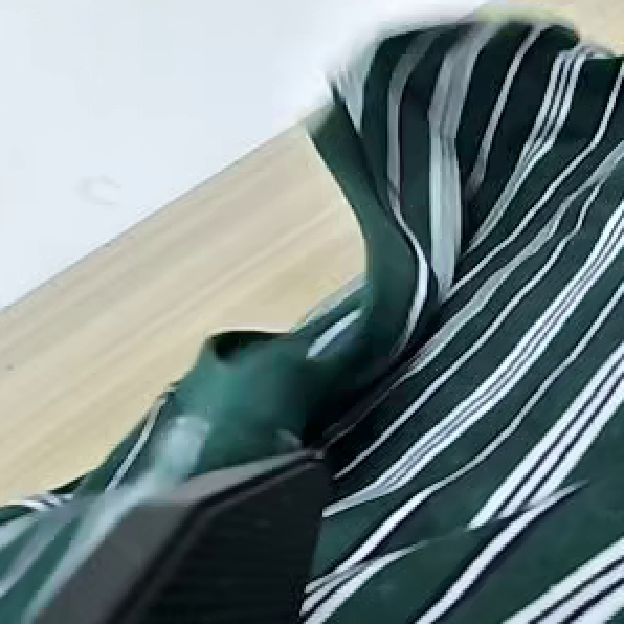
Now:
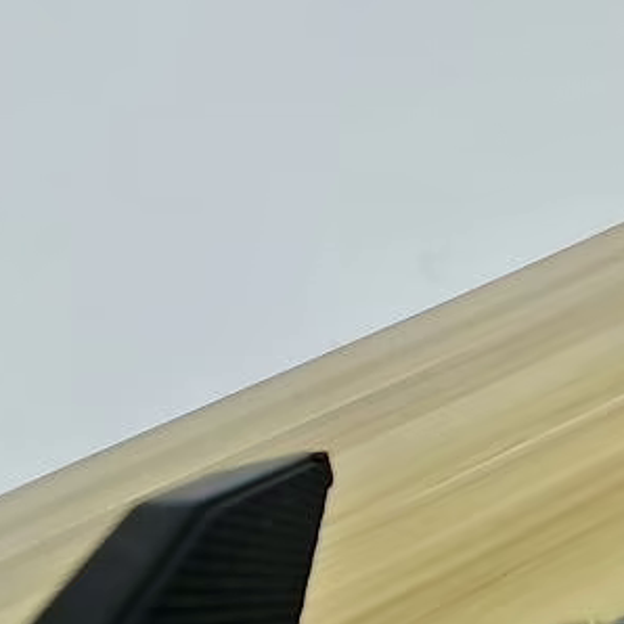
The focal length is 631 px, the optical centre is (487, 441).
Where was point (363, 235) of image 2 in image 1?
out of view
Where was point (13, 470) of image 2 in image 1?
out of view
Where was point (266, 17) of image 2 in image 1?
out of view
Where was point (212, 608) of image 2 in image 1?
on the gripper
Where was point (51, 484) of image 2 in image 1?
out of view
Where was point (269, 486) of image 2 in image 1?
on the gripper
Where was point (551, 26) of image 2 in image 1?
out of view
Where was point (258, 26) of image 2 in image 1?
out of view
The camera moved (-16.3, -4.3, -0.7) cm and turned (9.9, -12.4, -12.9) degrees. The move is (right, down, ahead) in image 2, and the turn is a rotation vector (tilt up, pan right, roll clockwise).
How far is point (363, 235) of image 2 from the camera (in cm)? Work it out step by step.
Same point in image 1: out of view, so can't triangulate
Depth by eye ≈ 61.3 cm
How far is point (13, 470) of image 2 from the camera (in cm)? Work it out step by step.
Same point in image 1: out of view, so can't triangulate
Depth by eye ≈ 58.2 cm
